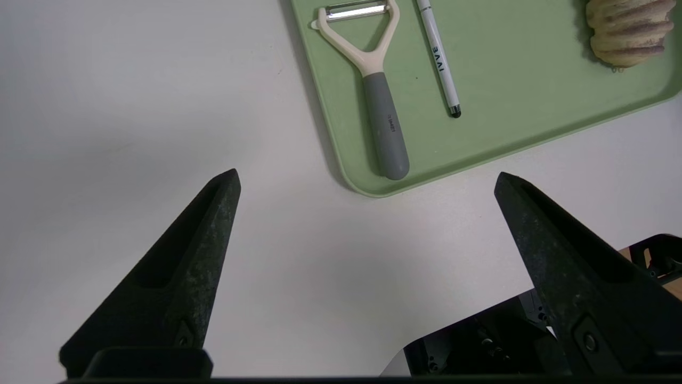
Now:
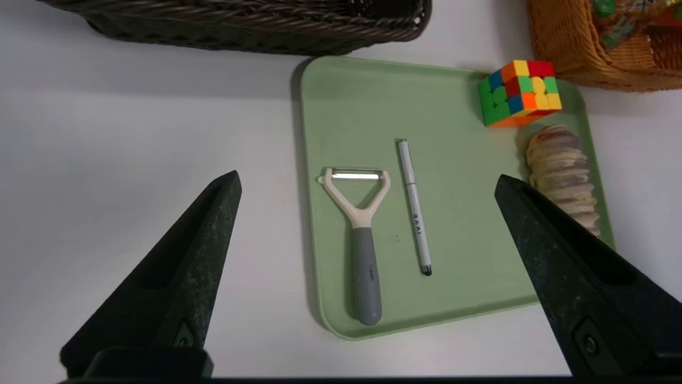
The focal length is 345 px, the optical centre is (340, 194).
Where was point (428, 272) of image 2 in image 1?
[457, 113]
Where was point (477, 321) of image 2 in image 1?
[516, 158]
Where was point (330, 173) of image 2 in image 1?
[324, 14]
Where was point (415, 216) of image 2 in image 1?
[435, 50]
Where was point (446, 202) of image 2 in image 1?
[472, 25]
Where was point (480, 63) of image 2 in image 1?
out of view
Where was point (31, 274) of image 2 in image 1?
[40, 188]
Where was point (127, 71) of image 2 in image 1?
out of view
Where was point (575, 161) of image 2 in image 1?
out of view
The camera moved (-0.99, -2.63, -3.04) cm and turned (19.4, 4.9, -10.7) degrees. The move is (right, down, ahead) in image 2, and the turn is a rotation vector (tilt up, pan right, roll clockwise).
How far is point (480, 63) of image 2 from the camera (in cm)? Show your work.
In image 1: out of view, so can't triangulate
Depth by eye ≈ 42.1 cm
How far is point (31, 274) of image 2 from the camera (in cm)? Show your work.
In image 1: (40, 188)
Lens distortion: small
Without the rotation = (40, 188) rotated by (-19.4, -4.9, 10.7) degrees = (-29, 246)
Disparity in x = -29 - 31 = -60 px
Pixels from centre = -29 - 340 = -369 px
Depth = (focal length · move right - pixels from centre · move ahead) / disparity = (345 · (-0.99) - (-369) · (-3.04)) / (-60) = (-341.55 - 1121.76) / (-60) = -1463.31 / (-60) = 24.4 cm
